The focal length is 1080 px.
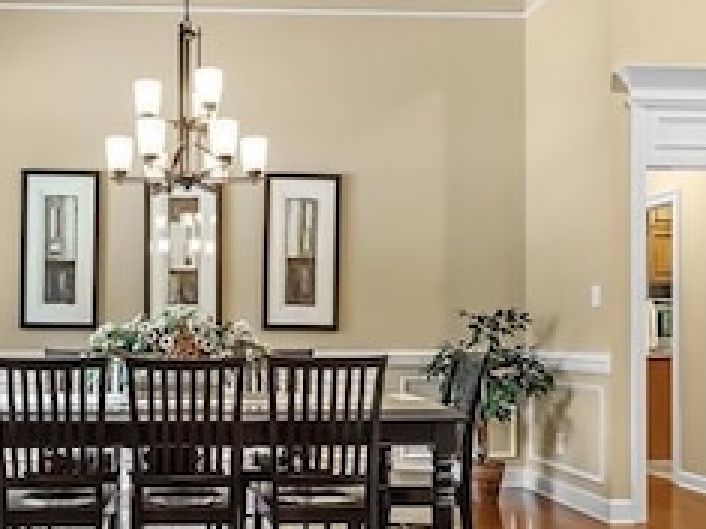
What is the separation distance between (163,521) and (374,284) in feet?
11.4

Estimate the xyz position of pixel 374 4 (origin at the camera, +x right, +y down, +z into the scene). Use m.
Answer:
(0.11, -1.64, 6.91)

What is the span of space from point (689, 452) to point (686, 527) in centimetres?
150

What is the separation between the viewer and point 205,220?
660 centimetres

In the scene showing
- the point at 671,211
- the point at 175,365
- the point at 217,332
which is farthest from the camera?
the point at 671,211

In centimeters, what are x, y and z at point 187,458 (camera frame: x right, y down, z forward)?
(-57, 67, 366)

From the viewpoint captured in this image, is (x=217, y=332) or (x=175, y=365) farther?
(x=217, y=332)

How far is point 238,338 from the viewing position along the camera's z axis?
14.3 feet

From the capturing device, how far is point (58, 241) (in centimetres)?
646

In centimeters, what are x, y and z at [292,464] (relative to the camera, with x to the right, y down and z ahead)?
(-22, 72, 389)

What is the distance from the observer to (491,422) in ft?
22.7

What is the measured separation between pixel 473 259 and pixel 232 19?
214 centimetres

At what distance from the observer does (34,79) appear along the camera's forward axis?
6495 mm

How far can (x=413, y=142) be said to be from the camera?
6.93m

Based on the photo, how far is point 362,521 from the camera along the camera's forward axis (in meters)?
3.72

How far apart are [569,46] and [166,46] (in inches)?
94.1

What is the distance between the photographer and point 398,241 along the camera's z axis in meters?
6.90

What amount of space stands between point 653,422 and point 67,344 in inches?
161

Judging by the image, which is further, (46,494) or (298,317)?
(298,317)

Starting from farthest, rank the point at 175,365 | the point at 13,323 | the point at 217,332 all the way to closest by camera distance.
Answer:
the point at 13,323, the point at 217,332, the point at 175,365

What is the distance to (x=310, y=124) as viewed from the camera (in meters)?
6.81

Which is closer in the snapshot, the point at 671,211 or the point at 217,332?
the point at 217,332

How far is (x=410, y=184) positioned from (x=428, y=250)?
0.43 metres
